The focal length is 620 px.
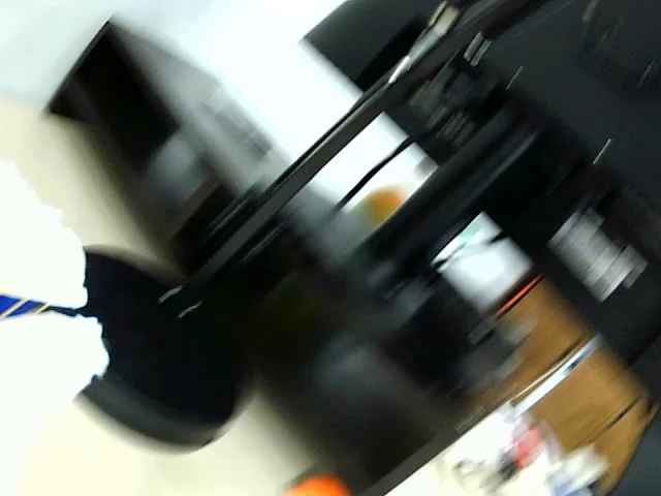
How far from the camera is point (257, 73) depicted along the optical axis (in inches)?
26.27

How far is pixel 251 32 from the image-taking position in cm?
63.8

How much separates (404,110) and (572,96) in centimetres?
13.9

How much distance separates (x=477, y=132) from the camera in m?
0.464

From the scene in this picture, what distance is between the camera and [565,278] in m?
0.487

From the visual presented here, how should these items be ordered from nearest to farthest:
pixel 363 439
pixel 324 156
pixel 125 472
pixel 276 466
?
pixel 125 472 < pixel 324 156 < pixel 276 466 < pixel 363 439

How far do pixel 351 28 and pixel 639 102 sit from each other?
0.292 metres

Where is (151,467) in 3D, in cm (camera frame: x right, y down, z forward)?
(-11.9, 11.7, 31.5)

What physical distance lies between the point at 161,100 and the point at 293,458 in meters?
0.297

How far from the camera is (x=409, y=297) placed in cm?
47.4

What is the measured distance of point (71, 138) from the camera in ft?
1.752

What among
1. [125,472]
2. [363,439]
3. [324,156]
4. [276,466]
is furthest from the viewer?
[363,439]

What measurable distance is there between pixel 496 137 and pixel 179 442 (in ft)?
1.053

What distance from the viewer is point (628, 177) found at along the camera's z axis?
0.452 meters

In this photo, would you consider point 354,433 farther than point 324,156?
Yes

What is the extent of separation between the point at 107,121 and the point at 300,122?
0.232m

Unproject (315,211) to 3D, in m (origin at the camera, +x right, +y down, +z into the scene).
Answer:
(-0.033, -0.039, 0.472)

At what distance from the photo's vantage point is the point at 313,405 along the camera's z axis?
18.65 inches

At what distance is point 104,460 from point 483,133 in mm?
357

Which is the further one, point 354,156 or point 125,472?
point 354,156

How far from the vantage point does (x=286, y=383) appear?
47.5cm

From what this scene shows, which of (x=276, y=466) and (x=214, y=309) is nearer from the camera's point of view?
(x=276, y=466)

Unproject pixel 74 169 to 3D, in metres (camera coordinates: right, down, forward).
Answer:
(-0.259, -0.085, 0.499)
